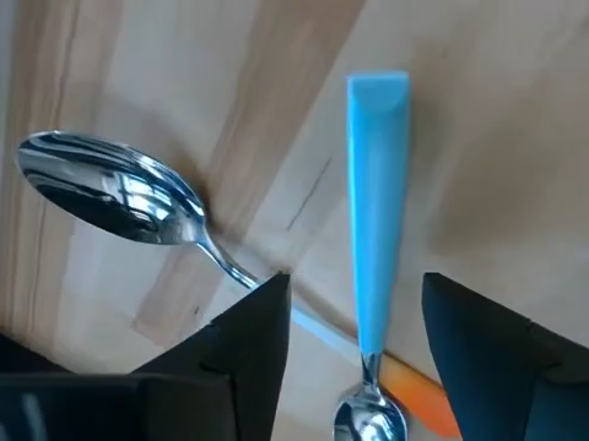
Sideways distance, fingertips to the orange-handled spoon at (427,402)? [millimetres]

My estimate is 26 millimetres right.

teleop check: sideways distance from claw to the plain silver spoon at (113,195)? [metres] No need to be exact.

0.07 metres left, approximately.

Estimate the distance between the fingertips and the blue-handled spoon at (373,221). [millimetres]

Distance is 21 millimetres.

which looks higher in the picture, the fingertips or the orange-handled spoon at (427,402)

In the picture, the fingertips appear higher than the orange-handled spoon at (427,402).

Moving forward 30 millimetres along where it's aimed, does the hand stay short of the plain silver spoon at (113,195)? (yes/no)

no

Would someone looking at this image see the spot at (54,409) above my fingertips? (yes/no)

No.

